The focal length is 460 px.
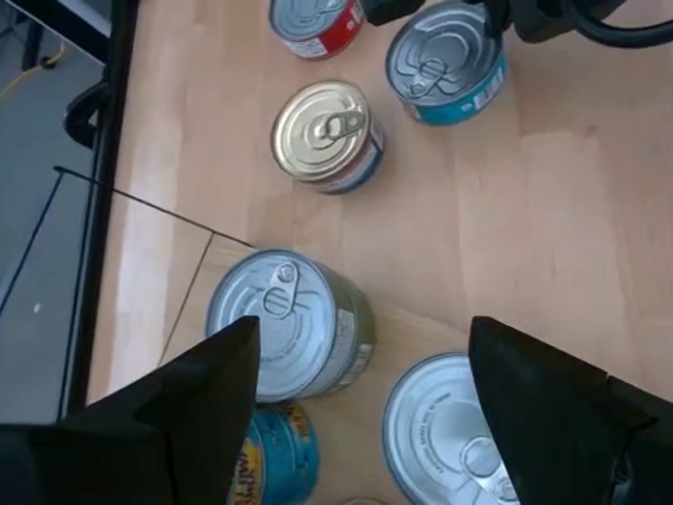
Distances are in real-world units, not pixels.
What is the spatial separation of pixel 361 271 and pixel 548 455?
11.03 inches

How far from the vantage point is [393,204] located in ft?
1.17

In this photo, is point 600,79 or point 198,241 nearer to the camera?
point 600,79

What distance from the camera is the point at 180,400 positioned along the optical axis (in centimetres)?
6.3

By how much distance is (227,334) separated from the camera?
0.09 metres

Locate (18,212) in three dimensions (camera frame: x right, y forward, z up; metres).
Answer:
(-1.654, 2.312, 0.208)

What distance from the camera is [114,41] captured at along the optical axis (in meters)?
0.56

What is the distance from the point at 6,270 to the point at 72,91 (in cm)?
98.2

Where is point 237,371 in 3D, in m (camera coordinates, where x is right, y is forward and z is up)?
(-0.018, 0.082, -0.021)

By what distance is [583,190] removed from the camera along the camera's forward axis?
0.30m

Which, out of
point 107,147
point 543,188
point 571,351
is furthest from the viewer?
point 107,147

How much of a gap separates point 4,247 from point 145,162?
7.694 feet

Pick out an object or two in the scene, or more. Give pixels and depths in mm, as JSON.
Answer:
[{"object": "green-labelled can", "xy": [289, 323], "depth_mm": 252}]

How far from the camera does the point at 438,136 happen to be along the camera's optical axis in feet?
1.16

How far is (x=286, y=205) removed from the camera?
0.40 meters

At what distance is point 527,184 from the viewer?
31.5 cm

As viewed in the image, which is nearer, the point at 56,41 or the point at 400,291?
the point at 400,291

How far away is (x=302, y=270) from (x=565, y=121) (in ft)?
0.69
